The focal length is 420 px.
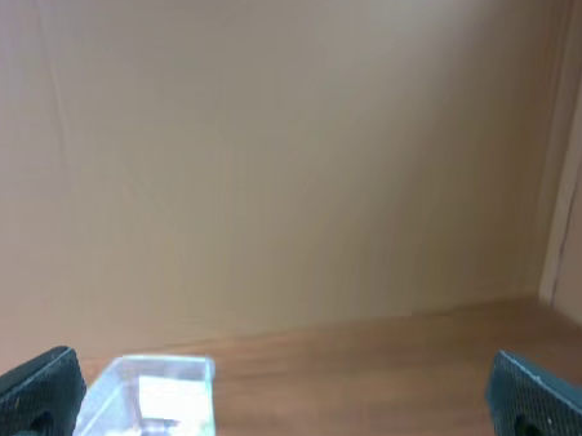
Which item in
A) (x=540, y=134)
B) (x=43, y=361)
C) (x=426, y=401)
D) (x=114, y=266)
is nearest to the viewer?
(x=43, y=361)

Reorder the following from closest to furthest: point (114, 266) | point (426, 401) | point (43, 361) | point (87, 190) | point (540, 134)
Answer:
1. point (43, 361)
2. point (426, 401)
3. point (87, 190)
4. point (114, 266)
5. point (540, 134)

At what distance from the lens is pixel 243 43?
54.2 centimetres

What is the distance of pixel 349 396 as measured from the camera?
552 mm

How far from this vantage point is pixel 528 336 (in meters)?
0.654

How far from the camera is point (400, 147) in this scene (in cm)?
62.9

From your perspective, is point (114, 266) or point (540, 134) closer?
point (114, 266)

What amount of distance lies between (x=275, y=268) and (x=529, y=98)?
468 mm

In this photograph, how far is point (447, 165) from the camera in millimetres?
652

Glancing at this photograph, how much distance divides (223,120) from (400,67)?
0.847 feet

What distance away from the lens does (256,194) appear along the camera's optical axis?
2.025ft

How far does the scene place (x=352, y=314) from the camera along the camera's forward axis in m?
0.716

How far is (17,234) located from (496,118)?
28.36 inches

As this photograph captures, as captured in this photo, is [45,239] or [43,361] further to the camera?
[45,239]

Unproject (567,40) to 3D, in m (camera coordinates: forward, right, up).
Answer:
(0.614, 0.405, 0.260)

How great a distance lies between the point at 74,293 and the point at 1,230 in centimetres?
13.3

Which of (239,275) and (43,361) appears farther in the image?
(239,275)

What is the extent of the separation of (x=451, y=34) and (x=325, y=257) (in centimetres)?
37.1

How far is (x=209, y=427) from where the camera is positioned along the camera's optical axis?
50.2 cm

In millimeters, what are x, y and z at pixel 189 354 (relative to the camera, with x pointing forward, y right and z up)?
(658, -161, -215)

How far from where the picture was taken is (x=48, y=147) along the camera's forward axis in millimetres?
546

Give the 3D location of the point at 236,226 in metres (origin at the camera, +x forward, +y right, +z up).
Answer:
(0.629, -0.082, -0.013)

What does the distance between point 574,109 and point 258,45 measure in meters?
0.498
